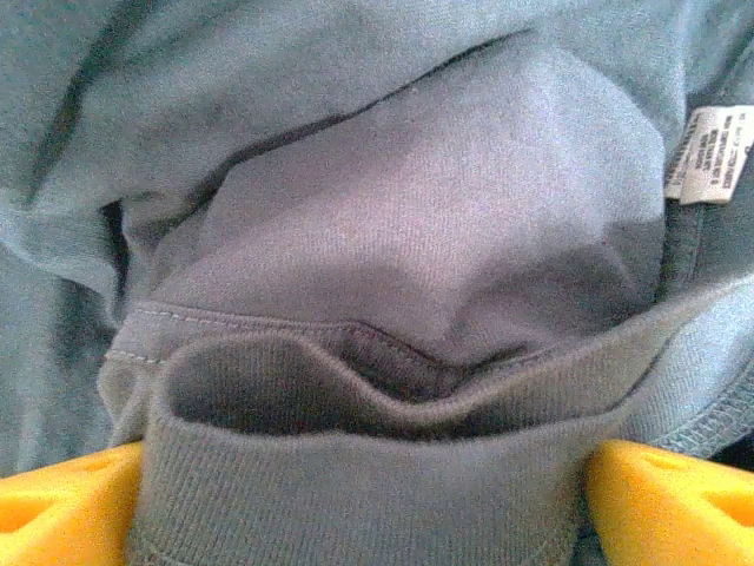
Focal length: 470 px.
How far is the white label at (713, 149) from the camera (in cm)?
11.8
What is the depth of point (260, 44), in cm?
9.9
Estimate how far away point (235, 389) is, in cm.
8.4
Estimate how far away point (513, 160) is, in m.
0.094
